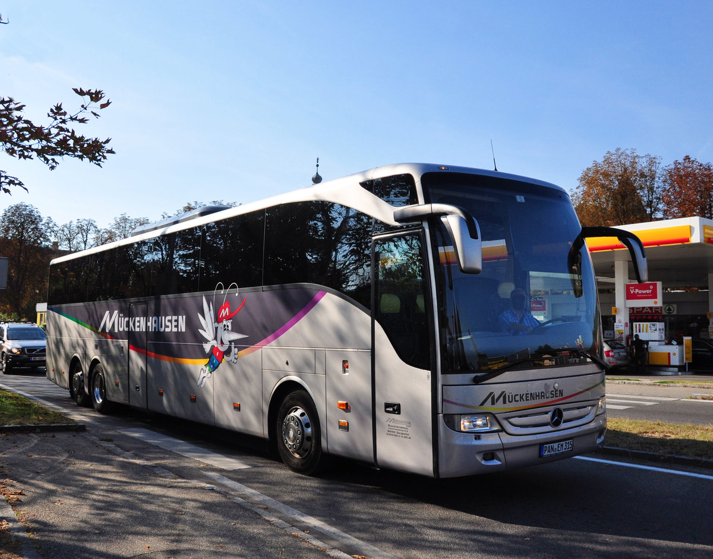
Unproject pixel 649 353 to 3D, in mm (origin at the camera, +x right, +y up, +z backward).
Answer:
(12431, -3130, -28000)

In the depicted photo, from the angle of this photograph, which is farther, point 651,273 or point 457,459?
point 651,273

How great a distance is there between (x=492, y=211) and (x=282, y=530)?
3590mm

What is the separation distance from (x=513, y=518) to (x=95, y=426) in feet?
26.8

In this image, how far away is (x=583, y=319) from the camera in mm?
6809

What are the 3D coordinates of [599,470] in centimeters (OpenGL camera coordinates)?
(296, -232, -801)

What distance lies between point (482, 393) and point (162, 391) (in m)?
6.78

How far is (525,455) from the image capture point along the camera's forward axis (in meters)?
6.11

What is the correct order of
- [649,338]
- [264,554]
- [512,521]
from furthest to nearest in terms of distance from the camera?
[649,338] > [512,521] > [264,554]

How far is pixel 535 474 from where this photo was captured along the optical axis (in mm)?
7852

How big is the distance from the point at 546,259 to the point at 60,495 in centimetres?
545

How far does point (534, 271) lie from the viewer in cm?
653

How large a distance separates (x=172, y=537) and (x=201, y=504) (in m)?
1.00

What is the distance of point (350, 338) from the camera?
6.93m

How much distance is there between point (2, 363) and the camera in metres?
27.0

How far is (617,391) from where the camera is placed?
19.2 m

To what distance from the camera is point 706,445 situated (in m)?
8.88

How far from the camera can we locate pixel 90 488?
6918mm

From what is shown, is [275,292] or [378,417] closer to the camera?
[378,417]

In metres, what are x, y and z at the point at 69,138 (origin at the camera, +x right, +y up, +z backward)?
(-3.55, 1.75, -8.17)

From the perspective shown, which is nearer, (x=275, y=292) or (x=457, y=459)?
(x=457, y=459)

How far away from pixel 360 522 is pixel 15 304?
2674 inches

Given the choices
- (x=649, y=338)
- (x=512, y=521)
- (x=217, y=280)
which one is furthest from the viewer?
(x=649, y=338)
